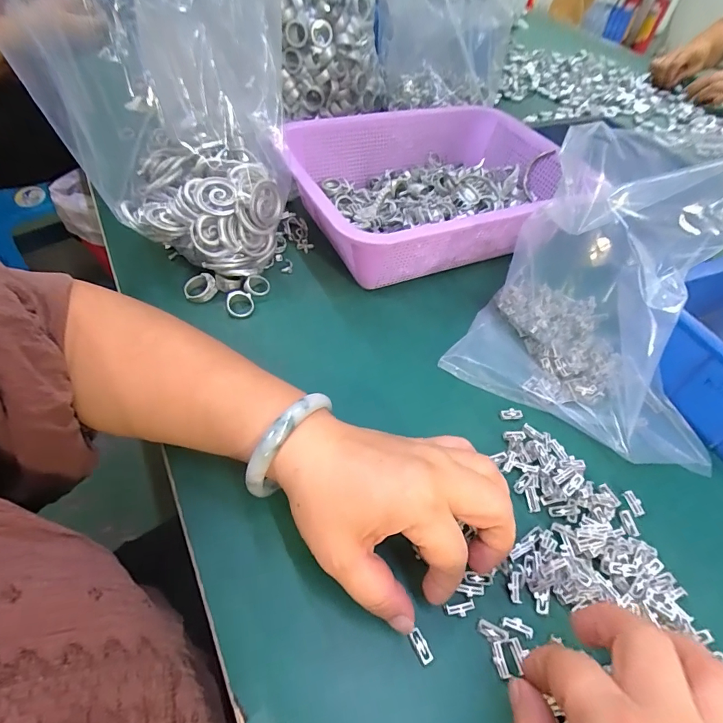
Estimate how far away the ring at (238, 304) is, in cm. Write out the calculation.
Edges: (226, 304), (254, 304)
Actual size ≈ 2.5 cm
Apparent size = 254 − 226 = 28 px
Focal length ≈ 420 px
Distance = focal length × actual size / apparent size = 420 × 2.5 / 28 = 37.5 cm
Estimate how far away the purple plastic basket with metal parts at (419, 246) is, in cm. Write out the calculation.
Edges: (301, 201), (561, 172)
Actual size ≈ 28.4 cm
Apparent size = √((561 − 301)² + (201 − 172)²) = 262 px
Distance = focal length × actual size / apparent size = 420 × 28.4 / 262 = 45.5 cm
